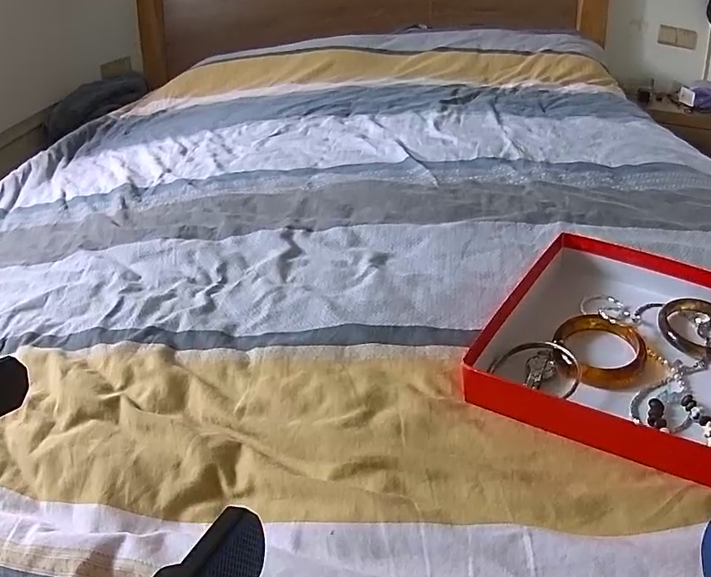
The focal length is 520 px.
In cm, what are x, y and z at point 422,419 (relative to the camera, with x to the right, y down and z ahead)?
(4.4, 8.8, 33.6)

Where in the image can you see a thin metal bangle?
[534, 368]

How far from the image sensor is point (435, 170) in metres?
0.735

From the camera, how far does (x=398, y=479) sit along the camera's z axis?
29.7cm

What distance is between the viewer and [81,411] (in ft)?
1.258

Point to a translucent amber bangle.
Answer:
(599, 345)

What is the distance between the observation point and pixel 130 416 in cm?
37.4

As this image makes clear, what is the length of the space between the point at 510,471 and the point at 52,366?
0.433m

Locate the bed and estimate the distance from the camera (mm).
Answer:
[322,264], 533 mm

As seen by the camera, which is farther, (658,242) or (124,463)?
(658,242)

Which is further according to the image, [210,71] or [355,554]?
[210,71]

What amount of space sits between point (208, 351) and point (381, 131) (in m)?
0.653

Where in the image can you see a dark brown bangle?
(699,324)

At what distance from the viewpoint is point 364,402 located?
1.174 ft

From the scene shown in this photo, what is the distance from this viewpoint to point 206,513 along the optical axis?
301 millimetres

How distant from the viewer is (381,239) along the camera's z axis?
55.6 centimetres

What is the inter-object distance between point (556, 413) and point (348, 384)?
0.496 ft

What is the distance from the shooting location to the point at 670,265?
0.399m

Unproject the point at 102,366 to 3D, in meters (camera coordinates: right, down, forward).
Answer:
(-0.240, 0.062, 0.437)

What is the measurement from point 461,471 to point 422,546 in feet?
0.195

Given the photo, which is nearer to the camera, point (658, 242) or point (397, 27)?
point (658, 242)
